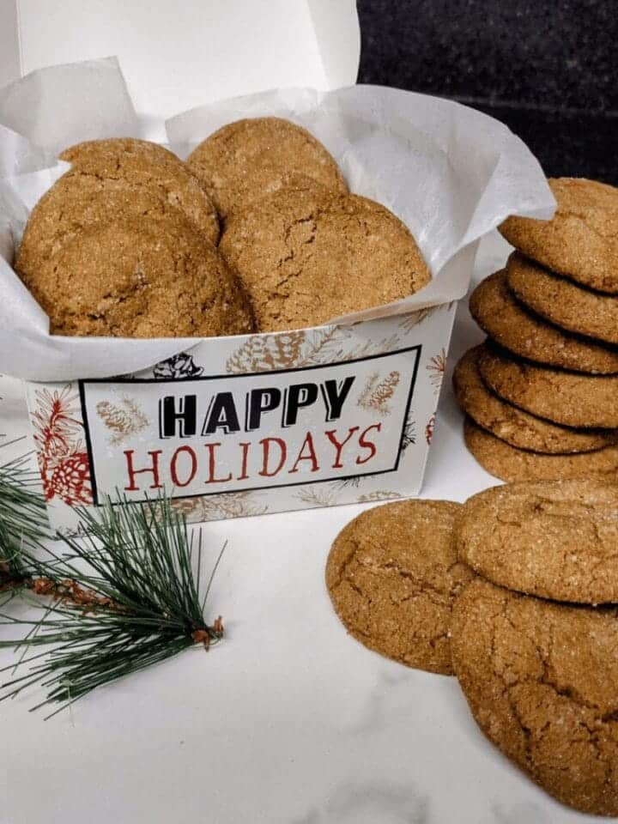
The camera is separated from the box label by 21.1 inches.
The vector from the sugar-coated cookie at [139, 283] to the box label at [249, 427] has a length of 2.8 inches.
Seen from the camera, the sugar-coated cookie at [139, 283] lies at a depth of 20.1 inches.
